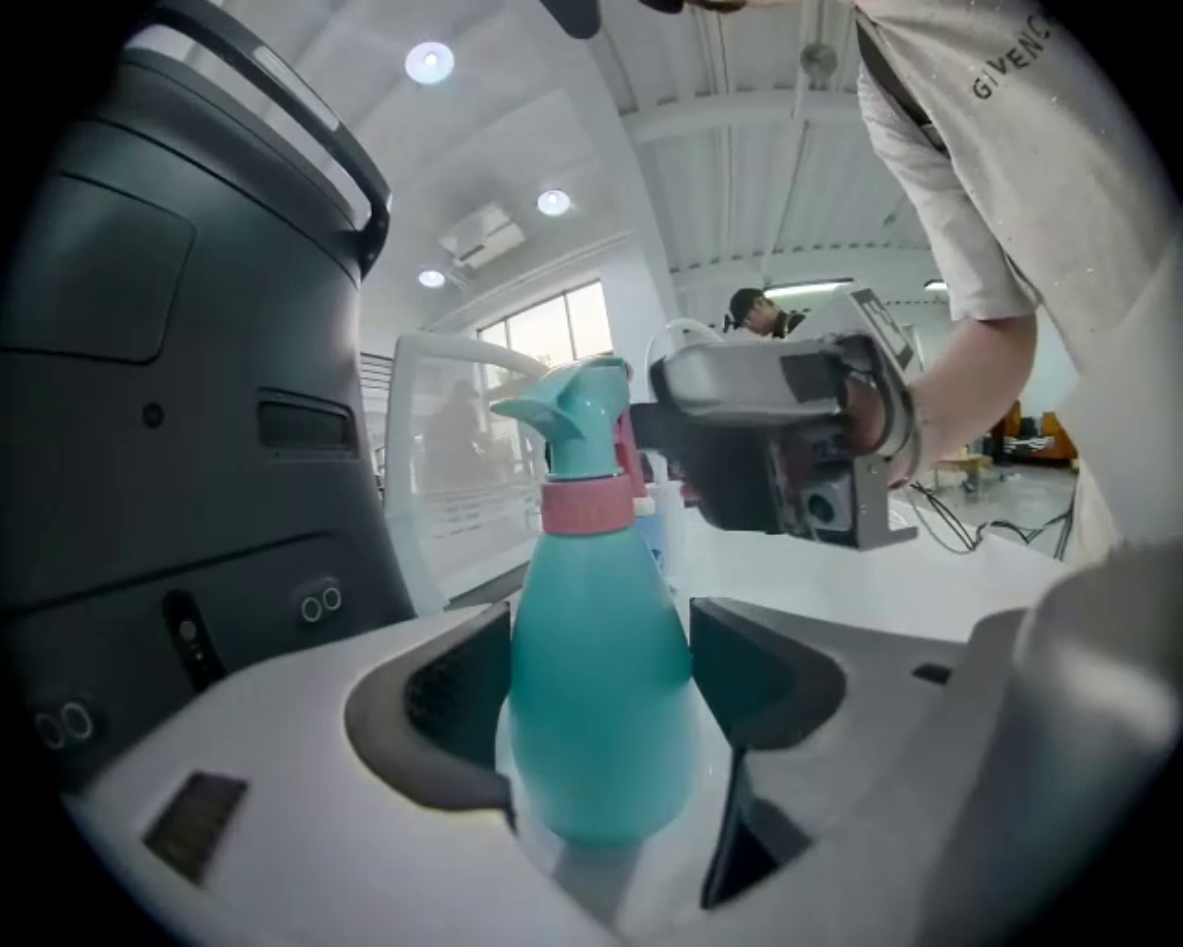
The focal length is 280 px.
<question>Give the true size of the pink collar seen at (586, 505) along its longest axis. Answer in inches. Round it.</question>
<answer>1in</answer>
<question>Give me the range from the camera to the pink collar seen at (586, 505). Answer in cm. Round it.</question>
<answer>8cm</answer>
